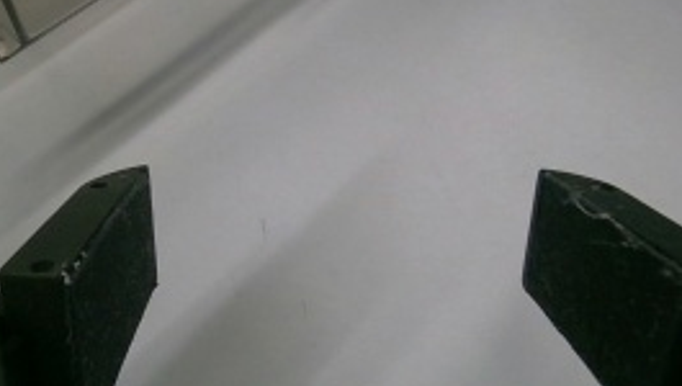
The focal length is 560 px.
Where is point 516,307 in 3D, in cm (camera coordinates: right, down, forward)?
(4.4, 2.9, 14.8)

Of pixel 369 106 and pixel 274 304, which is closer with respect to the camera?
pixel 274 304

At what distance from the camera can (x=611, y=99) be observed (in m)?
0.19

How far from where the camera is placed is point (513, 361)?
141 millimetres

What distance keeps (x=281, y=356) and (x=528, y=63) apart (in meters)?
0.12

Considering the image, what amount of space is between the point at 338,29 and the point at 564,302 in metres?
0.12

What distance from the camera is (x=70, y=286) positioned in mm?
63

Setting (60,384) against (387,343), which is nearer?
(60,384)

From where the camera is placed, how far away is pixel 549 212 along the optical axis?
0.10 metres

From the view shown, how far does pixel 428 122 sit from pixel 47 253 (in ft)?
0.40

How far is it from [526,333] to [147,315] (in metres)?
0.09

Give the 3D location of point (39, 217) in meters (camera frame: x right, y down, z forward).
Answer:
(-0.076, 0.006, 0.135)

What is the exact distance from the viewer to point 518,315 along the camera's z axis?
5.79 inches

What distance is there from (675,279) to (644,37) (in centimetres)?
15.8

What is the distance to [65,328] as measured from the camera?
64mm

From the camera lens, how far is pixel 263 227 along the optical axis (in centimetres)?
14.5

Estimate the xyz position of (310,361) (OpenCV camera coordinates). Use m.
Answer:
(-0.008, 0.040, 0.132)

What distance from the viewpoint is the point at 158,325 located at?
129 millimetres

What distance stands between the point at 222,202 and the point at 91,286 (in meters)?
0.08

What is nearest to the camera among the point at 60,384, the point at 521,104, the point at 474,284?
the point at 60,384

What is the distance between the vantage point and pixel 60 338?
0.210ft

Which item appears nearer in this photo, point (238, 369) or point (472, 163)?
point (238, 369)

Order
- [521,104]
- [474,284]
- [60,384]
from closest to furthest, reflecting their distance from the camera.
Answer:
[60,384]
[474,284]
[521,104]
